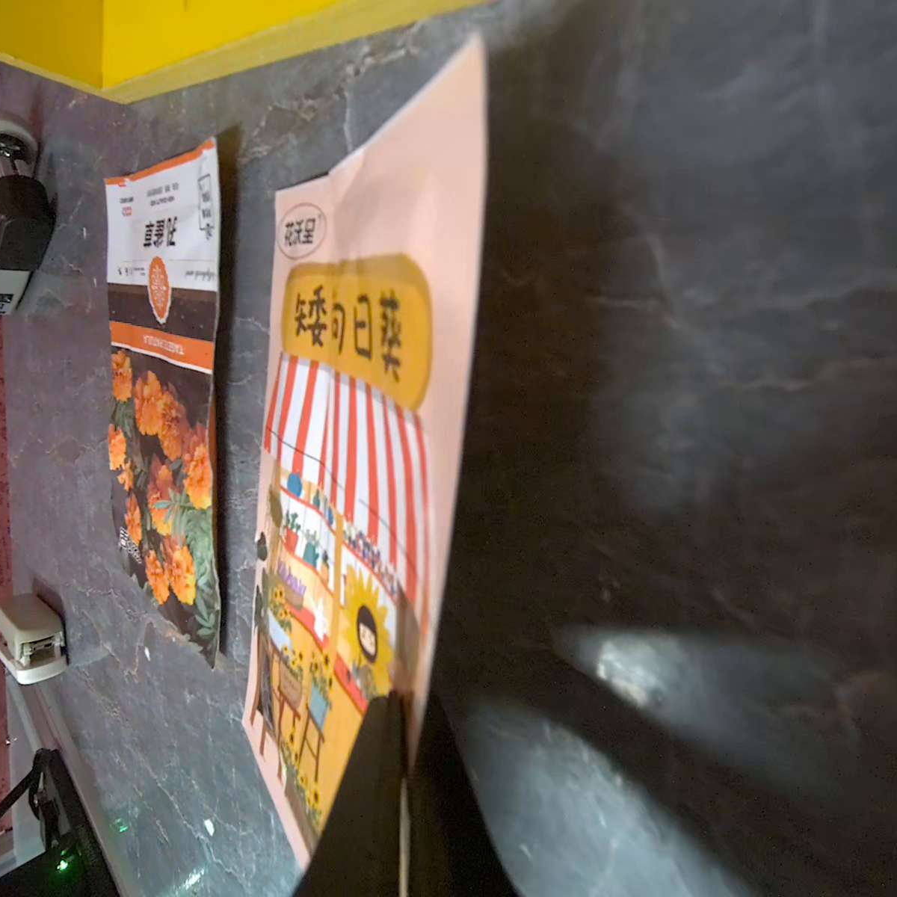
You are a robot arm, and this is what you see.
- wrist-cam vertical offset from the gripper axis to the stapler seen at (6,213) (centimetres): 6.7 up
- remaining end effector advance to the stapler seen at (6,213) (centimetres): 25.2
- the stapler seen at (6,213) side-to-side offset from the gripper axis (centimetres): 23.1 left
